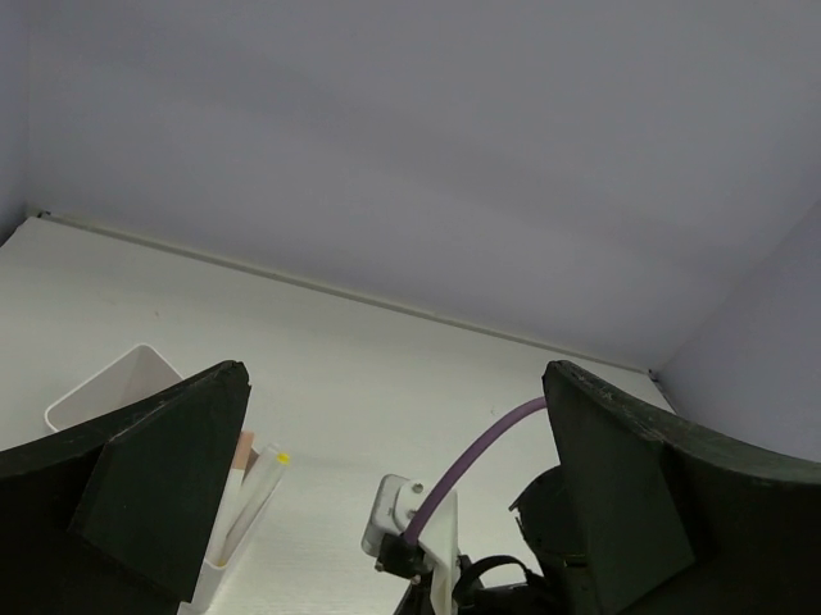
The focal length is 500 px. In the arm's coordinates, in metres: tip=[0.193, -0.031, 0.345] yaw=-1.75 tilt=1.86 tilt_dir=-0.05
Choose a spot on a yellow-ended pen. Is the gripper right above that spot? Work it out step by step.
Yellow-ended pen: at (261, 484)
Spot straight below the gripper: below the image
Error right in the image ≈ -0.013 m
Error up in the image ≈ 0.142 m
Image right, in the arm's axes = (cos(yaw), sin(yaw)) = (cos(-1.75), sin(-1.75)) = (-0.178, -0.984)
Image up, in the arm's axes = (-sin(yaw), cos(yaw)) = (0.984, -0.178)
Move = error right * image right + error up * image up = -0.013 * (-0.178, -0.984) + 0.142 * (0.984, -0.178) = (0.142, -0.012) m
New position = tip + move = (0.193, -0.031) + (0.142, -0.012) = (0.335, -0.043) m
Length of the move = sqrt(0.142^2 + (-0.012)^2) = 0.143 m
Lined up (within 0.02 m)? 0.143 >= 0.02, so no
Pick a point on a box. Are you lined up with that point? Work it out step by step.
Box: at (113, 385)
Spot straight below the gripper: below the image
Error right in the image ≈ -0.138 m
Error up in the image ≈ 0.164 m
Image right, in the arm's axes = (cos(yaw), sin(yaw)) = (cos(-1.75), sin(-1.75)) = (-0.178, -0.984)
Image up, in the arm's axes = (-sin(yaw), cos(yaw)) = (0.984, -0.178)
Move = error right * image right + error up * image up = -0.138 * (-0.178, -0.984) + 0.164 * (0.984, -0.178) = (0.186, 0.107) m
New position = tip + move = (0.193, -0.031) + (0.186, 0.107) = (0.379, 0.076) m
Length of the move = sqrt(0.186^2 + 0.107^2) = 0.215 m
Lined up (within 0.02 m)? 0.215 >= 0.02, so no
